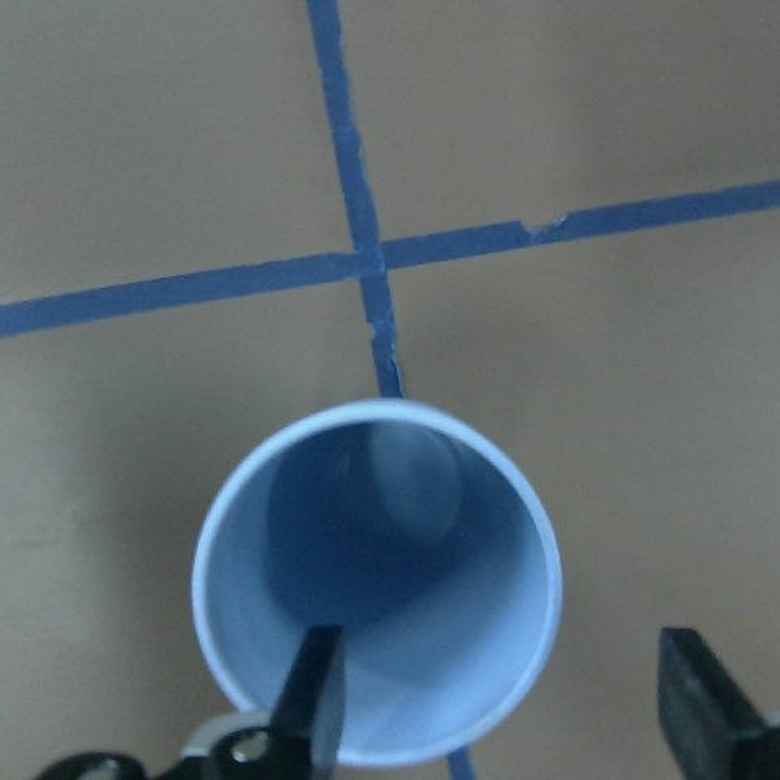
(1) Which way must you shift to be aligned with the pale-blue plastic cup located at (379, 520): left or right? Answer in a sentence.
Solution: From the hand's current position, the pale-blue plastic cup is to the left.
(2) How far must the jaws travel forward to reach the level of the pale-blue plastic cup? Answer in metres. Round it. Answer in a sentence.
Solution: In the gripper's forward direction, the gap from the tips to the pale-blue plastic cup measures 0.12 m.
